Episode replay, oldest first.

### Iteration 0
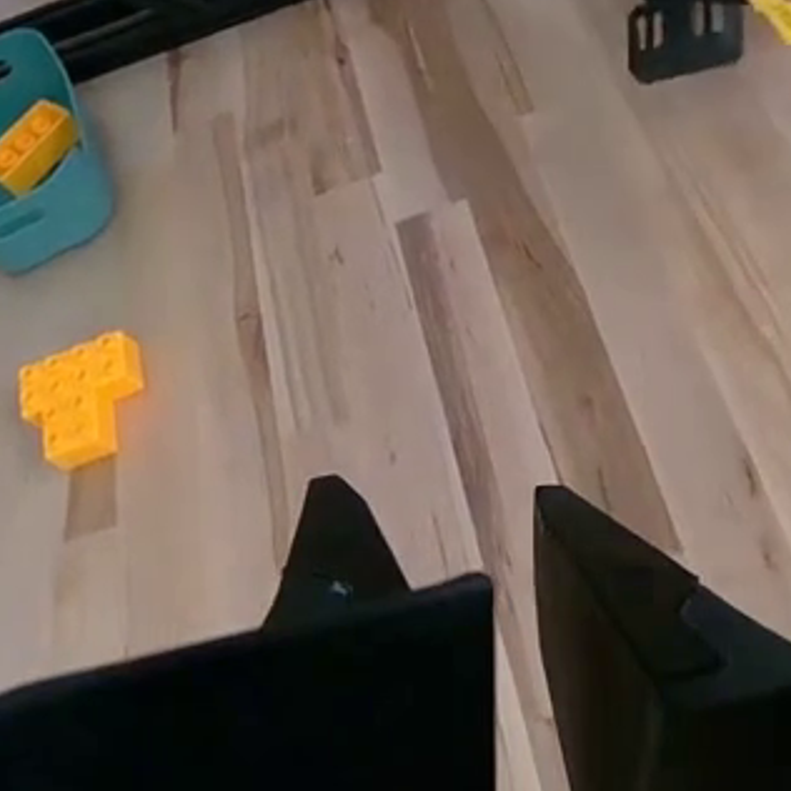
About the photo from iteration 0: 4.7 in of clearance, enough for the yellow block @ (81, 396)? yes

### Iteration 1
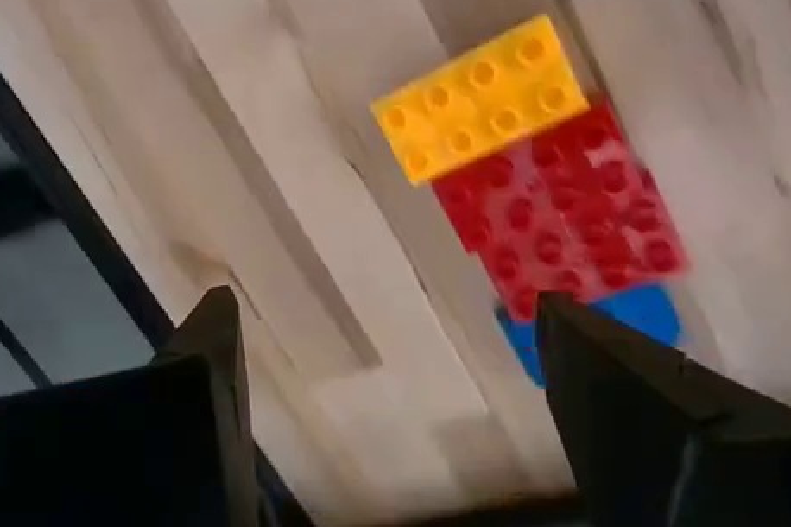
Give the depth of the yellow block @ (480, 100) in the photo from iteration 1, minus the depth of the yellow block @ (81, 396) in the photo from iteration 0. -10.2 in
